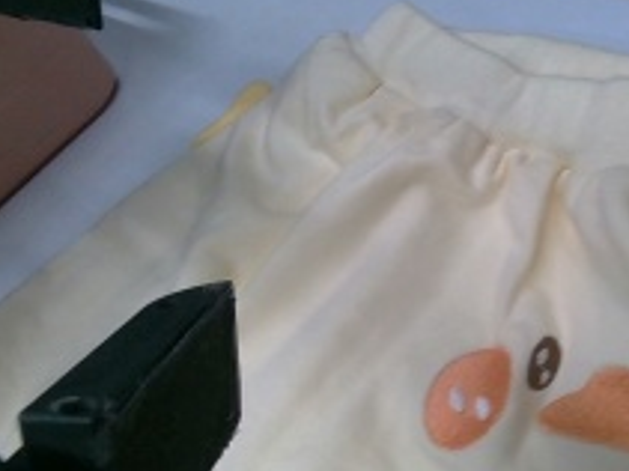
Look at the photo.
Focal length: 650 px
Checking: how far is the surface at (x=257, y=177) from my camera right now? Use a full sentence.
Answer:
Looking through the camera, the surface at (x=257, y=177) is about 256 mm away.
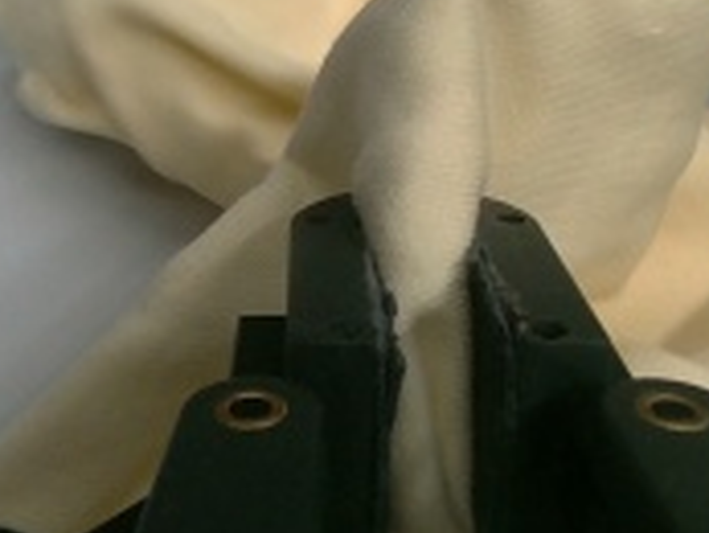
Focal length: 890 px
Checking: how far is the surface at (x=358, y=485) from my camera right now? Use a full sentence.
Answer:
Looking through the camera, the surface at (x=358, y=485) is about 80 mm away.
